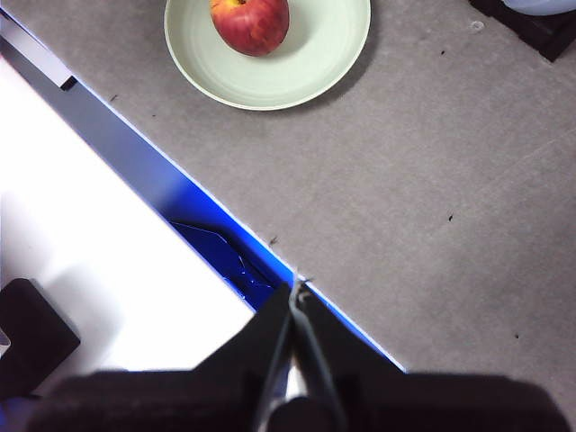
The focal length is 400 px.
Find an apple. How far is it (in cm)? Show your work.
Pixel: (253, 26)
Edges: (216, 28), (287, 28)
Apparent size = 287 - 216 = 71 px
True size ≈ 6.4 cm
Distance from the camera = focal length * true size / apparent size = 400 * 6.4 / 71 = 36.1 cm
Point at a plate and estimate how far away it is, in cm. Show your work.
Pixel: (322, 44)
Edges: (172, 55), (358, 55)
Apparent size = 358 - 172 = 186 px
True size ≈ 17.6 cm
Distance from the camera = focal length * true size / apparent size = 400 * 17.6 / 186 = 37.8 cm
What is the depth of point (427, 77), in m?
0.396
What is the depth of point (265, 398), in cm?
7.8
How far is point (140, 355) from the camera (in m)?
0.358
